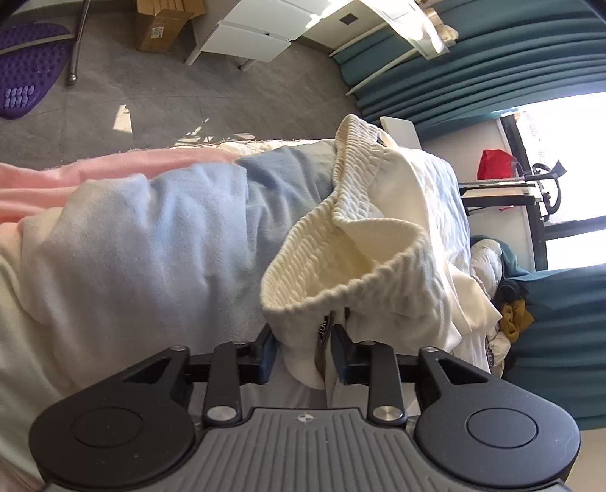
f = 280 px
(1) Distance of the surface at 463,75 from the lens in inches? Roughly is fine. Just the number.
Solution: 46
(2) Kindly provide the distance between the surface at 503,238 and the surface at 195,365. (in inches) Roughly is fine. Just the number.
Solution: 72
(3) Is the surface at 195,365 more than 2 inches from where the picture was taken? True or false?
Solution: true
